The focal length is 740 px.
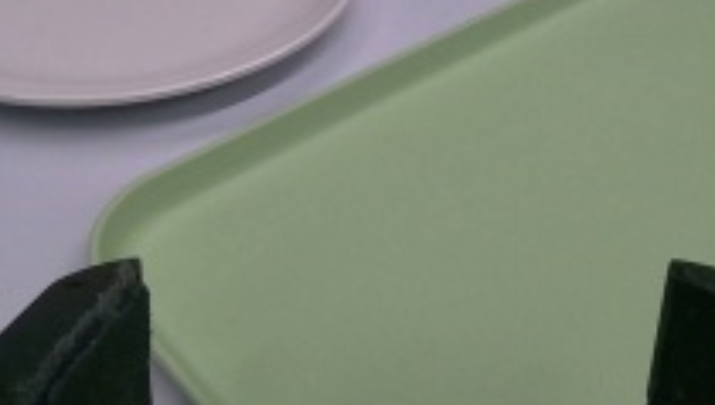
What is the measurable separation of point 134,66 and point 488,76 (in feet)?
0.46

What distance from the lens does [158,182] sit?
22.9 centimetres

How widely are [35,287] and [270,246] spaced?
7.1 cm

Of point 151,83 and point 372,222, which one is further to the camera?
point 151,83

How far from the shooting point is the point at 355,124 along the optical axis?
270mm

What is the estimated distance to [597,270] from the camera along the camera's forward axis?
0.723ft

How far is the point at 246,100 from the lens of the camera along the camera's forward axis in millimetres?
288

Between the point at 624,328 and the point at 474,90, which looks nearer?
the point at 624,328

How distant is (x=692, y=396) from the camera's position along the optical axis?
90 mm

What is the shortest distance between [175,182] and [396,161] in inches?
2.93

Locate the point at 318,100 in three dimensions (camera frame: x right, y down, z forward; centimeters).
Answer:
(-1.4, -3.5, 26.2)

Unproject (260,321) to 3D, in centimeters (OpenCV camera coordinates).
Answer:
(-2.7, 3.3, 20.2)

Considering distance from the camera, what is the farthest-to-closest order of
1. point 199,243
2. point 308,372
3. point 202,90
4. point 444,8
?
point 444,8 > point 202,90 > point 199,243 > point 308,372

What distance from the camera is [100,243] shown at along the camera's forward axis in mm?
209

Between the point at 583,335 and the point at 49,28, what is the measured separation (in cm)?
25.1

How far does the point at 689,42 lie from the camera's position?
1.051 ft

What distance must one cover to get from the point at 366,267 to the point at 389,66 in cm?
9.3

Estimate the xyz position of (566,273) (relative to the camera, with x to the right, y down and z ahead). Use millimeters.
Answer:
(62, 21, 219)

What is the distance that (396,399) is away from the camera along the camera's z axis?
0.18 metres

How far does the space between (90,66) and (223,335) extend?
0.15 m

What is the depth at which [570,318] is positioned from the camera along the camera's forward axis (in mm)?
207

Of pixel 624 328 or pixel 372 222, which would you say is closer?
pixel 624 328

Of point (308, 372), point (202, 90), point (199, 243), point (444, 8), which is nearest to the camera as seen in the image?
point (308, 372)
